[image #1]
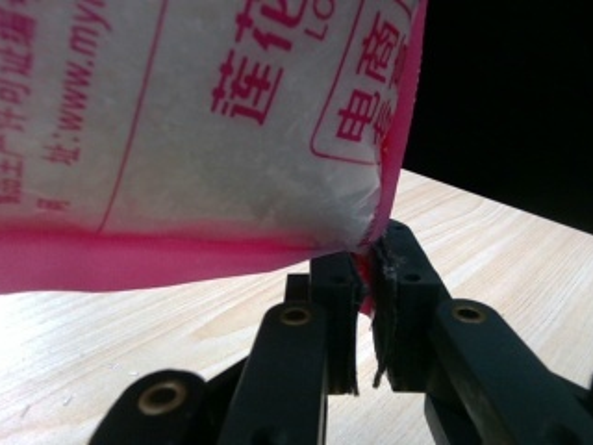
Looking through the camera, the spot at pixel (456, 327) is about 7 cm away.
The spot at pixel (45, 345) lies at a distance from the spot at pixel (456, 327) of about 19 cm.
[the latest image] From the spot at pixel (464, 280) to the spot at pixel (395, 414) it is 11 cm.
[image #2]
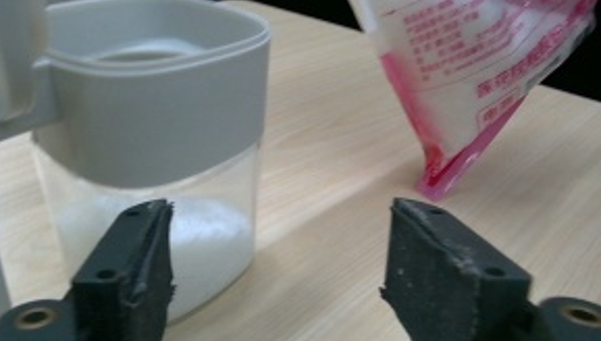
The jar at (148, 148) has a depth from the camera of 12 cm.
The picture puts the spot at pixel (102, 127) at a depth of 12 cm.
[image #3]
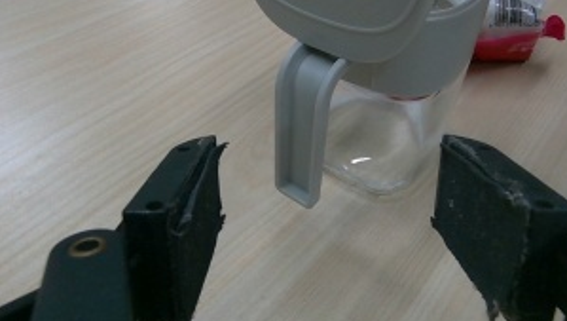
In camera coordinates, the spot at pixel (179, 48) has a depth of 32 cm.
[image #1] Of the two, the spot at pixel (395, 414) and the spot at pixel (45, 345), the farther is the spot at pixel (45, 345).
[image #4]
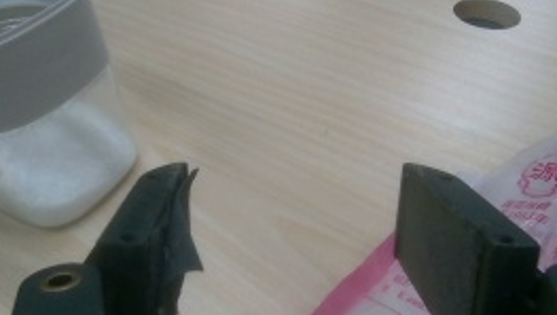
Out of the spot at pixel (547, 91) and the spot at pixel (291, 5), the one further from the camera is the spot at pixel (291, 5).
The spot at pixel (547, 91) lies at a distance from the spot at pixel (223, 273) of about 24 cm.
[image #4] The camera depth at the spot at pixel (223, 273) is 21 cm.
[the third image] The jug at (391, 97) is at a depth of 17 cm.
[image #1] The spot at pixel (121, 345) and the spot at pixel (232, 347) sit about 5 cm from each other.
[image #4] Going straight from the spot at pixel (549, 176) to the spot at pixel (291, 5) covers 27 cm.
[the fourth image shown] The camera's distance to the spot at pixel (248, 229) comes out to 23 cm.
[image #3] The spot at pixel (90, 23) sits 35 cm from the camera.
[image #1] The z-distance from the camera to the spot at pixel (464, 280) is 23 cm.
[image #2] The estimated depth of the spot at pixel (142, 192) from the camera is 13 cm.
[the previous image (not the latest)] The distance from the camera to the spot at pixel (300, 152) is 16 cm.
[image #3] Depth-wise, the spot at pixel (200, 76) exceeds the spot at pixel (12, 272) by 10 cm.
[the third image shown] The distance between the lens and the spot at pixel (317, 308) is 18 cm.
